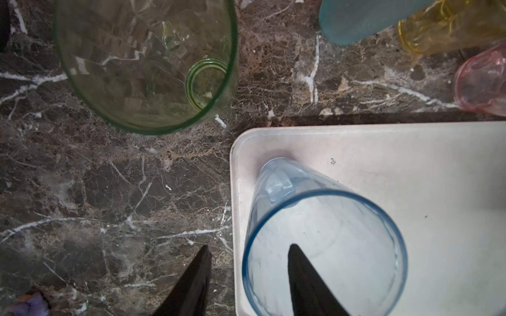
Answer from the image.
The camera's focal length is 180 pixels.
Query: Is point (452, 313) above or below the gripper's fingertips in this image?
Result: Below.
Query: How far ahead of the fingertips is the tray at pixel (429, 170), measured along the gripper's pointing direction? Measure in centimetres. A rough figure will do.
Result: About 12 centimetres.
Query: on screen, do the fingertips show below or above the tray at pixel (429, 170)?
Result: Below.
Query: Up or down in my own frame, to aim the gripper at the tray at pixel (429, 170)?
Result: Down.
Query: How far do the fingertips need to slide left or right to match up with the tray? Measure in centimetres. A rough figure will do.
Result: Right 22 centimetres.
